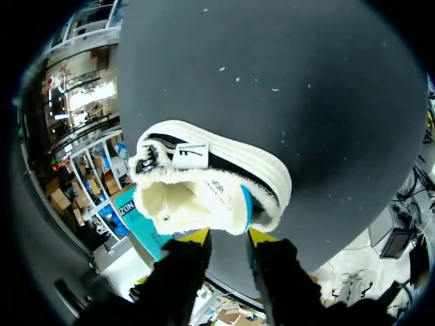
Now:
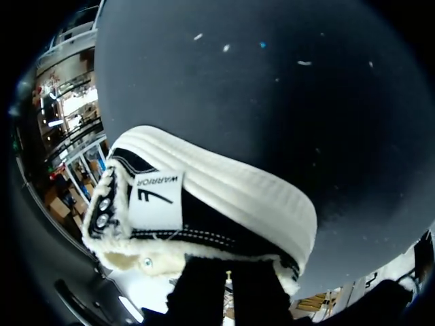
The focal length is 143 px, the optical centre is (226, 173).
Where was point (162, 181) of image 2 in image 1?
[196, 146]
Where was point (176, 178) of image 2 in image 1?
[205, 145]
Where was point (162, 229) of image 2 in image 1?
[195, 167]
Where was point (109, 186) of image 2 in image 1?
[148, 155]
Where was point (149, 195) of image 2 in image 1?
[188, 152]
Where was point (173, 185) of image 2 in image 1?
[203, 148]
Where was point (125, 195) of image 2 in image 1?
[166, 156]
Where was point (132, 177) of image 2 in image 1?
[171, 148]
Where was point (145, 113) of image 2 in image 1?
[177, 110]
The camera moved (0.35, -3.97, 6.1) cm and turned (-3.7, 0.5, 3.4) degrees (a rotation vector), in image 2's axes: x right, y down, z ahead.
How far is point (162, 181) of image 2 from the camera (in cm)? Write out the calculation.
Same point in image 1: (196, 146)
Lens distortion: too large to triangulate
Depth by eye ≈ 7.7 cm
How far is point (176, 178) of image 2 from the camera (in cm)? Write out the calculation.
Same point in image 1: (205, 145)
Lens distortion: small
Without the rotation = (205, 145) rotated by (3.7, -0.5, -3.4) degrees = (201, 137)
Disparity in y = 137 - 178 = -41 px
Pixels from centre = 137 - 173 = -36 px
Depth = (focal length × move down - pixels from centre × move ahead) / disparity = (143 × (-3.97) - (-36) × 6.1) / (-41) = (-567.71 - (-219.6)) / (-41) = -348.11 / (-41) = 8.5 cm
